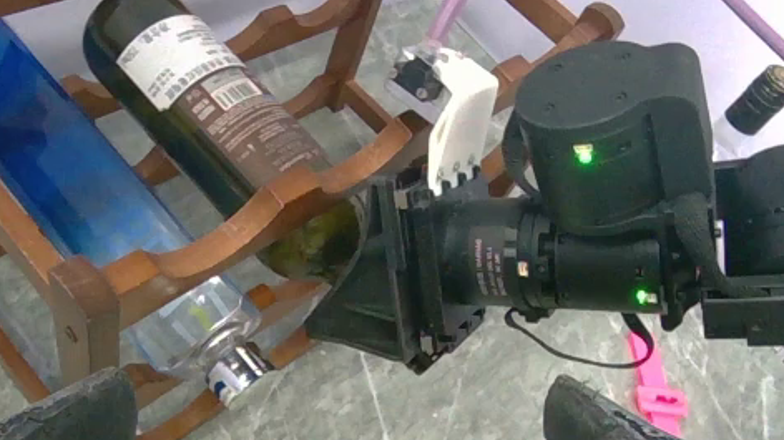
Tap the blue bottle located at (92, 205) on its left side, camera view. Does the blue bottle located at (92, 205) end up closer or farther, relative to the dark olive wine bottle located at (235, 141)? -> closer
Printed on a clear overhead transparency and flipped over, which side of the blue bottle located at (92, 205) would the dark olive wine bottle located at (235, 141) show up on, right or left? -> left
